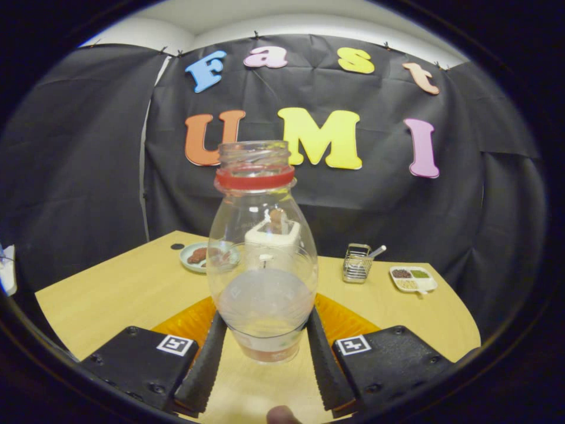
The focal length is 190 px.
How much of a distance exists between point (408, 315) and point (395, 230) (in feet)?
1.43

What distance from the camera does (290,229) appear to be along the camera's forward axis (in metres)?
0.09

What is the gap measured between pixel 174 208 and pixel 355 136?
3.081 feet

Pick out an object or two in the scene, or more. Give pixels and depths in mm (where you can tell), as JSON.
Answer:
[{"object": "clear red-collared plastic bottle", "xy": [262, 258]}, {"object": "orange coaster", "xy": [340, 321], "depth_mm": 95}]

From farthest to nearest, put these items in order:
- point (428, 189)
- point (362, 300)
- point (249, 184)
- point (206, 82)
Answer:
point (206, 82), point (428, 189), point (362, 300), point (249, 184)

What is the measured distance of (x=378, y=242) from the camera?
27.88 inches

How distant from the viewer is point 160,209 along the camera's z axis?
2.980 feet

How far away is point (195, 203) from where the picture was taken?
84.4cm

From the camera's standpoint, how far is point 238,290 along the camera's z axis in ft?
0.28

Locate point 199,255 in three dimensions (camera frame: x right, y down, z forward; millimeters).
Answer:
(-262, 160, 560)

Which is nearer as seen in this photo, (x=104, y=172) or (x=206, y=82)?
(x=104, y=172)

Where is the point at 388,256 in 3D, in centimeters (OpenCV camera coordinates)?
(45.0, 20.7, 70.9)

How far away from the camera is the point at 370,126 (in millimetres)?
664

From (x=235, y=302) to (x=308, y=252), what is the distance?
1.90 inches

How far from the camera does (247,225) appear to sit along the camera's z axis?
0.08 meters

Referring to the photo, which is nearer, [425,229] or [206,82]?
[425,229]

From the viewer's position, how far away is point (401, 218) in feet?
2.22

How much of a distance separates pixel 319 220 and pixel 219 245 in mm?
668
